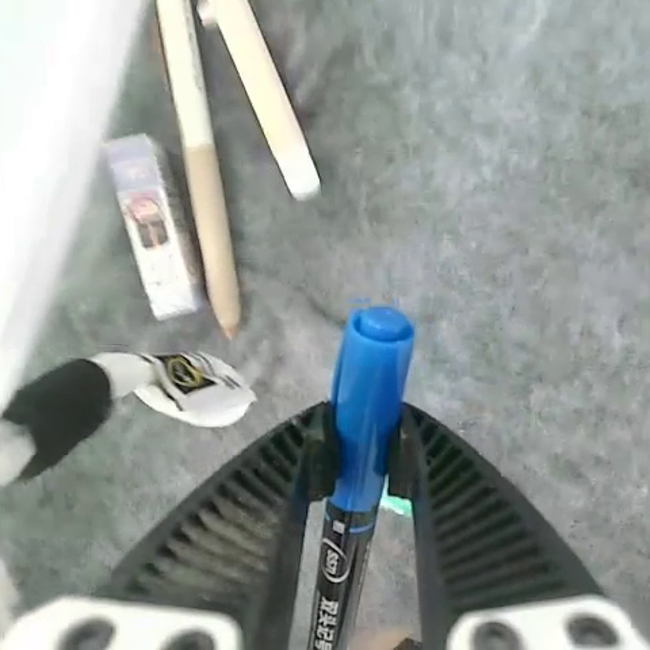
the pale stick depth: 21.0 cm
max dimension of the small eraser: 6.4 cm
line length the small eraser located at x=152, y=225 to the blue cap located at x=367, y=373: 13.2 cm
